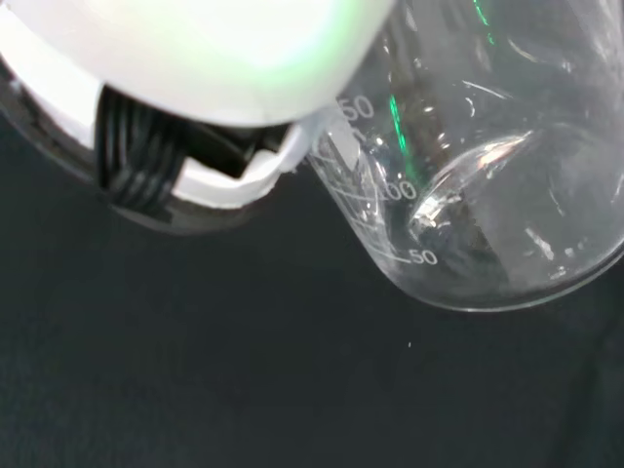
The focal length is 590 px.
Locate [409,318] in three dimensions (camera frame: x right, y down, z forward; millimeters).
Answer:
(43, 38, 269)

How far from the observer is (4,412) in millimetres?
237

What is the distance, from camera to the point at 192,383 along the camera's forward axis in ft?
0.819

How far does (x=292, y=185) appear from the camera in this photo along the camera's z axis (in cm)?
27.6

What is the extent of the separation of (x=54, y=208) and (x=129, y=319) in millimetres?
59

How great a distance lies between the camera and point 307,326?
0.262m

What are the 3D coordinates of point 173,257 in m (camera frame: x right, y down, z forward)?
(-0.062, 0.010, 0.261)

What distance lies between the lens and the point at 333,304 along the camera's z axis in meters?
0.266

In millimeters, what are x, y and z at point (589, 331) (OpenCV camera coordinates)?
(127, 45, 279)

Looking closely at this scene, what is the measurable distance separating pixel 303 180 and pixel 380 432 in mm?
117

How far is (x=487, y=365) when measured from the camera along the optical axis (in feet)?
0.882

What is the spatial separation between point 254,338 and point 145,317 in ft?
0.154

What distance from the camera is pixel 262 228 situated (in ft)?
0.885

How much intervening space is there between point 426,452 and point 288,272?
97 millimetres

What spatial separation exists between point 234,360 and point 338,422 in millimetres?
51

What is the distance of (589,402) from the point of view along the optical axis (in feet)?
0.888

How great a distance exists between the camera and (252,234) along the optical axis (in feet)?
0.880

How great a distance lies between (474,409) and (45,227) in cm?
20.2
